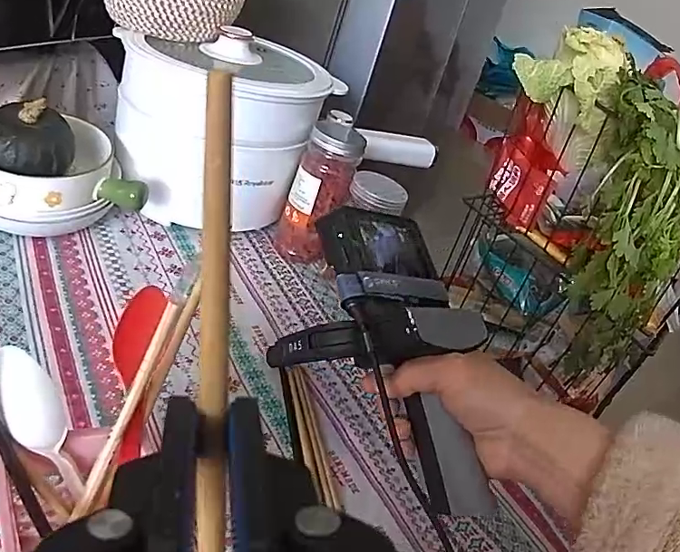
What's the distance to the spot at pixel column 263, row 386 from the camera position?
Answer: 17.3 inches.
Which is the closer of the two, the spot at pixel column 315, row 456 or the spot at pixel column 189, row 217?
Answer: The spot at pixel column 315, row 456.
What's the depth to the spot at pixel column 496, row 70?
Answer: 104.0 inches.
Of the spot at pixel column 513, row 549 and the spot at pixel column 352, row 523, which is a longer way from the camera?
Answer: The spot at pixel column 513, row 549.
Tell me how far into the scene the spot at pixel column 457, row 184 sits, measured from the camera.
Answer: 79.3 inches.
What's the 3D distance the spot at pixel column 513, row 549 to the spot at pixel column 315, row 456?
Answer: 6.9 inches.
